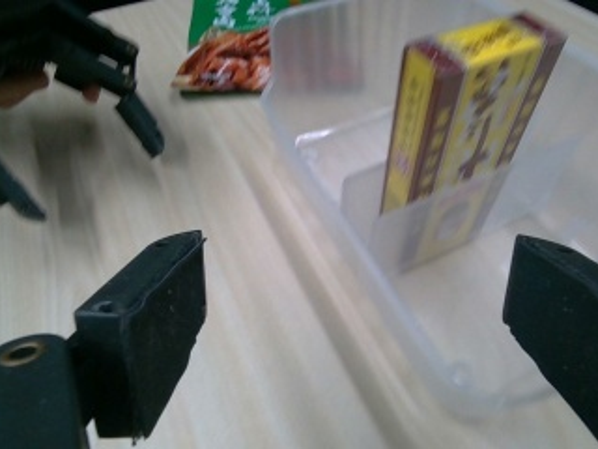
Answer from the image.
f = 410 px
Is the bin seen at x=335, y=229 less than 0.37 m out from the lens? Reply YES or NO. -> YES
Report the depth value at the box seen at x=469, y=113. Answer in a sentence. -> The depth is 0.156 m.
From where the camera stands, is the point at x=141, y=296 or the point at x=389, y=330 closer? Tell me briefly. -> The point at x=141, y=296.
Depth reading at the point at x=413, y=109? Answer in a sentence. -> I'd estimate 0.155 m.
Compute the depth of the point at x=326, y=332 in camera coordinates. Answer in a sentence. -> It's roughly 0.213 m from the lens.
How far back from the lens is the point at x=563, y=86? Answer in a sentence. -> Its depth is about 0.211 m.
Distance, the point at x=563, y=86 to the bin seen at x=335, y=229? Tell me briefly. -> Somewhere around 0.145 m.
